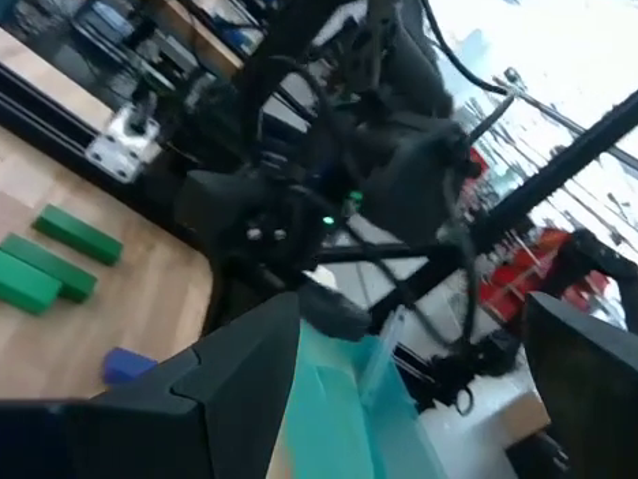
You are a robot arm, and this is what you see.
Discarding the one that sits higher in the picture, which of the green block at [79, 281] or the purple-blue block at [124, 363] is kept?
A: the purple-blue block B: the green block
A
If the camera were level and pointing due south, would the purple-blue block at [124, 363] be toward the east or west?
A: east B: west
A
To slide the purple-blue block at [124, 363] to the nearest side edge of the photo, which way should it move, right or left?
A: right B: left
B
